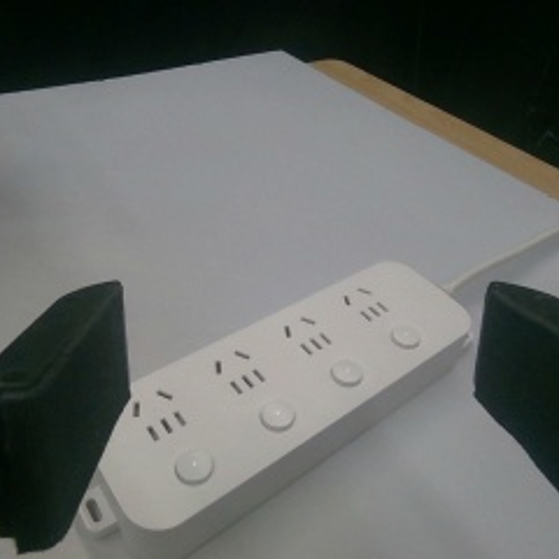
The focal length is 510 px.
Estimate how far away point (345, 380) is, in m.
0.235
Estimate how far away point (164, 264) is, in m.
0.338
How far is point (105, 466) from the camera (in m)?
0.197
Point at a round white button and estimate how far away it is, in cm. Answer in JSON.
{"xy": [345, 371], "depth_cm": 24.0}
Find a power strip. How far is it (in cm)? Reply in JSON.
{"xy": [243, 413], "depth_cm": 22.0}
